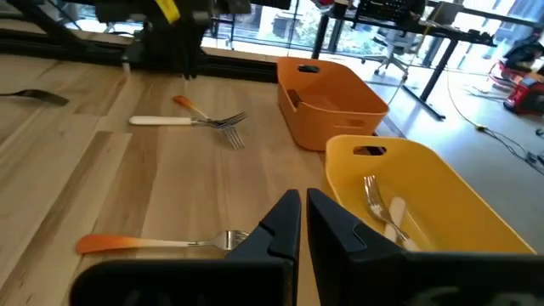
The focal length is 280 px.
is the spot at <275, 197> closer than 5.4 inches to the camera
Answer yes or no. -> no
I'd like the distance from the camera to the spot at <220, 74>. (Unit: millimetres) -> approx. 581 millimetres
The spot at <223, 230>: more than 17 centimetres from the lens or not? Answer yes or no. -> yes
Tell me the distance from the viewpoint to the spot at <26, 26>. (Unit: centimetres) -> approx. 56.7 centimetres
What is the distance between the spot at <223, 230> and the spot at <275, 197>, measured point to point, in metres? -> approx. 0.079 metres
